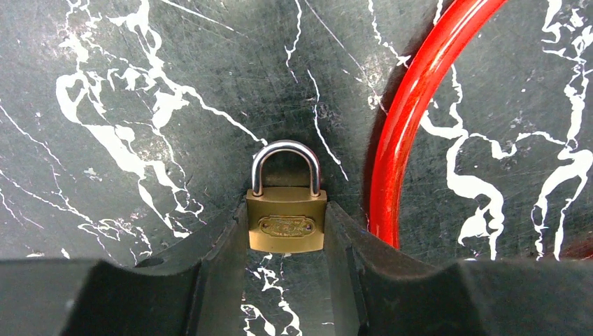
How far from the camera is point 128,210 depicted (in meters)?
0.152

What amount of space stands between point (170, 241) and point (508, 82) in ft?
0.573

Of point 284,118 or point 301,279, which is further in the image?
point 301,279

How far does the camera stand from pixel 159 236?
160 mm

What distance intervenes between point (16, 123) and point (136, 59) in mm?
64

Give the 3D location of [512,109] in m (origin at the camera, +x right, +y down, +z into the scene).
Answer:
(0.093, -0.026, 0.126)

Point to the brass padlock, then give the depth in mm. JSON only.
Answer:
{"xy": [286, 218], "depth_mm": 142}

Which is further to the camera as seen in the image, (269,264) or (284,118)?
(269,264)

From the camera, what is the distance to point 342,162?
0.138 meters

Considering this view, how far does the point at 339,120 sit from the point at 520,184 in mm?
96

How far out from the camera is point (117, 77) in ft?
0.393

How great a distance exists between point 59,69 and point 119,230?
0.082m

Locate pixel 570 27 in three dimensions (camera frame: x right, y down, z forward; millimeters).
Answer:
(103, -53, 111)

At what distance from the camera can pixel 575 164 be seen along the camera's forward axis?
139mm

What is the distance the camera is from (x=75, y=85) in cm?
12.2

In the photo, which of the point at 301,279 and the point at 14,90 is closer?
the point at 14,90

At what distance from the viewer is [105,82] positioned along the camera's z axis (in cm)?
12.1

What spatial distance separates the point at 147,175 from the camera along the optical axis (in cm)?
14.2
